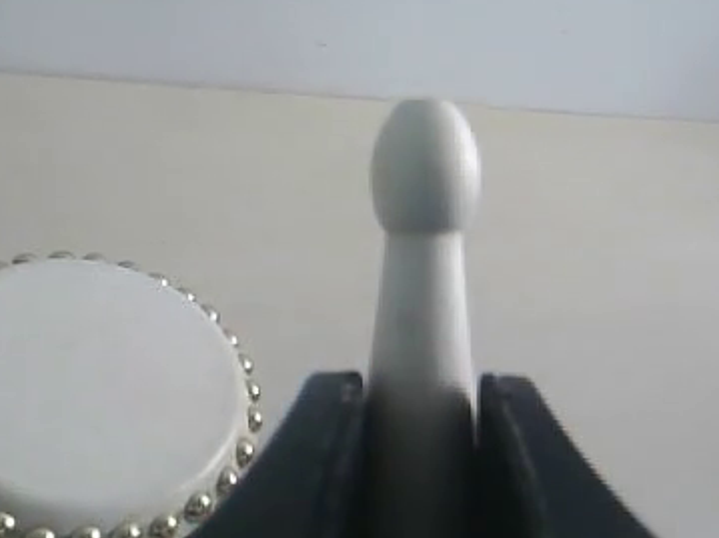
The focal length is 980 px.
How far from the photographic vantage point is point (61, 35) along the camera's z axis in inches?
24.11

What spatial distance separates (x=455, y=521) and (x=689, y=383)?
553 mm

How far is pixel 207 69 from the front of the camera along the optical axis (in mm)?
671

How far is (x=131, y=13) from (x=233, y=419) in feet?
1.186

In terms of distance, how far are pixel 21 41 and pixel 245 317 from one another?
0.763 ft

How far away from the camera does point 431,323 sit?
114mm

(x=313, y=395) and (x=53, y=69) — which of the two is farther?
(x=53, y=69)

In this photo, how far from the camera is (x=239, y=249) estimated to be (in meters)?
0.567

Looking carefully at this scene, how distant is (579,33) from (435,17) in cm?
14.3

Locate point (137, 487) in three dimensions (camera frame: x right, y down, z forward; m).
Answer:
(-0.066, 0.065, 0.309)

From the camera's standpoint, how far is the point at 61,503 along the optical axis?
29.7 centimetres

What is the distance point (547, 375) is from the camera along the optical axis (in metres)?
0.578

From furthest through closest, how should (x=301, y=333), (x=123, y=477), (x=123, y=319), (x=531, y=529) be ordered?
(x=301, y=333), (x=123, y=319), (x=123, y=477), (x=531, y=529)

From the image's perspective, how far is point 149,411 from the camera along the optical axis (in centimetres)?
32.9

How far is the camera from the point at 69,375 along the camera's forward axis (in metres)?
0.329

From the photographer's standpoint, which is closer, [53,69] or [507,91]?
[53,69]

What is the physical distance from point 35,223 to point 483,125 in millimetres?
376

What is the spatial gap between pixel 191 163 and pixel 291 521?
1.776 feet

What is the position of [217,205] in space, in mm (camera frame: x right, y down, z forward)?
(-84, -38, 589)

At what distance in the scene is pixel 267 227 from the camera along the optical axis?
591mm

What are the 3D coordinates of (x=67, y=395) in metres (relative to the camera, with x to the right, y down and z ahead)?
(-0.092, 0.039, 0.323)

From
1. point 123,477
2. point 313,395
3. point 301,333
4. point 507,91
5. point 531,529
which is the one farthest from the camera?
point 507,91

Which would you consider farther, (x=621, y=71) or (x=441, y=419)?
(x=621, y=71)
